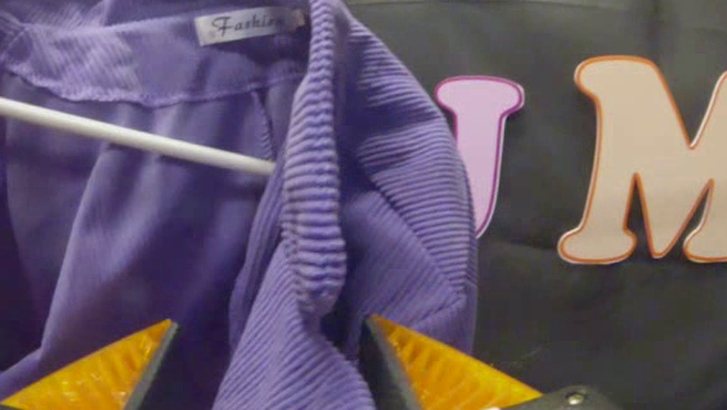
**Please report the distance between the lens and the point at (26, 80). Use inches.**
About 4.5 inches.

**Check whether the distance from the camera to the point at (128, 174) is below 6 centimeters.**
No.

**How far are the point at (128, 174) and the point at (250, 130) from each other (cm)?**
About 5.8 centimeters.

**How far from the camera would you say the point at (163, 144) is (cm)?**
About 12.9 centimeters.

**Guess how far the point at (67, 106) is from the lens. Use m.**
About 0.123 meters.

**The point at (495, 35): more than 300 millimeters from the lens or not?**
Yes.

